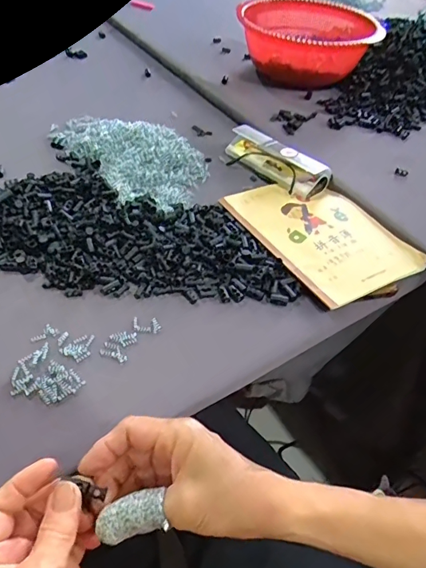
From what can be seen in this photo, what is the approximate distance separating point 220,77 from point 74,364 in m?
0.612

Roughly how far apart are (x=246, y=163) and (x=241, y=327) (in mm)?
287

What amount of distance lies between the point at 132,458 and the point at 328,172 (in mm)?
426

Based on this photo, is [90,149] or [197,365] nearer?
[197,365]

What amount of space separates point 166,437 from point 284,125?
0.545 meters

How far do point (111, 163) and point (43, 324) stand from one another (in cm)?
26.2

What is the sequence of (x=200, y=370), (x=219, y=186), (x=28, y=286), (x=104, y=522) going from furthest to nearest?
(x=219, y=186) → (x=28, y=286) → (x=200, y=370) → (x=104, y=522)

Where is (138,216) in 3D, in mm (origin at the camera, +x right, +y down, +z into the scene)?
(-85, -77, 509)

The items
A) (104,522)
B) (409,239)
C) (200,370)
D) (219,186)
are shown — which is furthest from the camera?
(219,186)

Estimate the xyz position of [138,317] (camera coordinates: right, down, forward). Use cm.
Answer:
(-7.1, 3.2, 43.0)

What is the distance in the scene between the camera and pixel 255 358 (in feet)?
1.337

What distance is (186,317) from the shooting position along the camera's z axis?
1.425ft

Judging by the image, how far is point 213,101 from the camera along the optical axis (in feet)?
2.497

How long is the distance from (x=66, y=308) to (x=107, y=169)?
0.225m

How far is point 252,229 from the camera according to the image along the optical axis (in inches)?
20.44

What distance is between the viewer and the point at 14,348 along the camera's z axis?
39.7 cm

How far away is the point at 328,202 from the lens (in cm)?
55.7

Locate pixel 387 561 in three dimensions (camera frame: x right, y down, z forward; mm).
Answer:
(112, 177, 278)

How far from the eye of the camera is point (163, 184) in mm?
576

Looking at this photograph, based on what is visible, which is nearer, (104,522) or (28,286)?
(104,522)

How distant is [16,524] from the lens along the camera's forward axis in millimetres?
266

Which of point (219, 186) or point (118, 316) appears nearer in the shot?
point (118, 316)

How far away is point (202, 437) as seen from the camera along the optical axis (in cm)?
27.7
